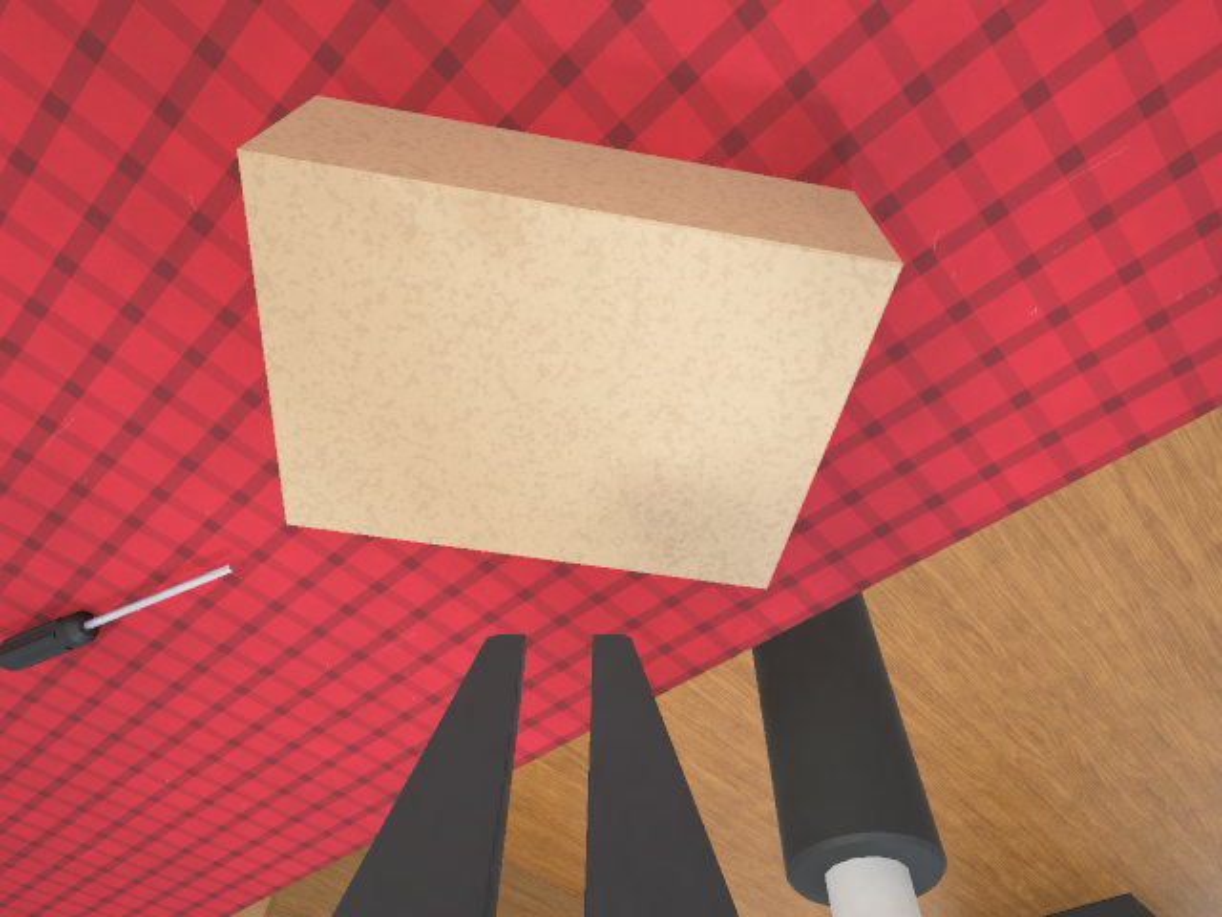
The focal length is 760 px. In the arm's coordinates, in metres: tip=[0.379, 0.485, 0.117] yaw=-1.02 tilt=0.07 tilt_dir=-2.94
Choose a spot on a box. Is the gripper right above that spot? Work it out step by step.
Box: at (550, 339)
Spot straight below the gripper: (585, 389)
Error right in the image ≈ -0.009 m
Error up in the image ≈ 0.015 m
Image right, in the arm's axes = (cos(yaw), sin(yaw)) = (cos(-1.02), sin(-1.02)) = (0.523, -0.852)
Image up, in the arm's axes = (-sin(yaw), cos(yaw)) = (0.852, 0.523)
Move = error right * image right + error up * image up = -0.009 * (0.523, -0.852) + 0.015 * (0.852, 0.523) = (0.008, 0.016) m
New position = tip + move = (0.379, 0.485) + (0.008, 0.016) = (0.387, 0.501) m
Length of the move = sqrt(0.008^2 + 0.016^2) = 0.018 m
Lined up (within 0.02 m)? 0.018 < 0.02, so yes
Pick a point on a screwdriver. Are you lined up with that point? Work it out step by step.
Screwdriver: at (81, 627)
Spot straight below the gripper: (585, 389)
Error right in the image ≈ -0.226 m
Error up in the image ≈ -0.151 m
Image right, in the arm's axes = (cos(yaw), sin(yaw)) = (cos(-1.02), sin(-1.02)) = (0.523, -0.852)
Image up, in the arm's axes = (-sin(yaw), cos(yaw)) = (0.852, 0.523)
Move = error right * image right + error up * image up = -0.226 * (0.523, -0.852) + (-0.151) * (0.852, 0.523) = (-0.247, 0.114) m
New position = tip + move = (0.379, 0.485) + (-0.247, 0.114) = (0.132, 0.599) m
Length of the move = sqrt((-0.247)^2 + 0.114^2) = 0.272 m
Lined up (within 0.02 m)? 0.272 >= 0.02, so no
